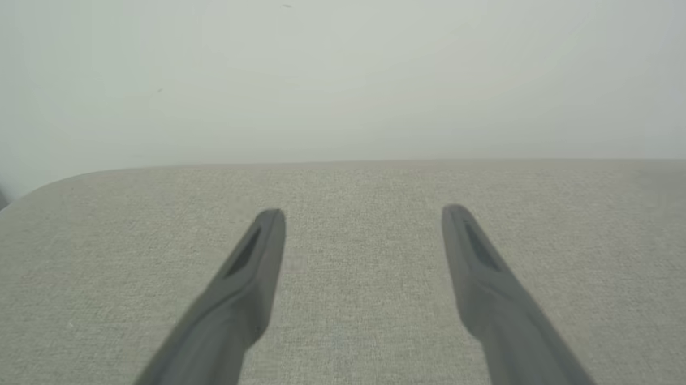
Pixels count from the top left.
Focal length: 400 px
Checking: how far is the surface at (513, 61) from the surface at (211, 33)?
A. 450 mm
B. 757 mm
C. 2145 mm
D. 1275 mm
A
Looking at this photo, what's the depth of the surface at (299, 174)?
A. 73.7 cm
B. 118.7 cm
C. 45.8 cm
C
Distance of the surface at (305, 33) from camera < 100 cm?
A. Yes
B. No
A
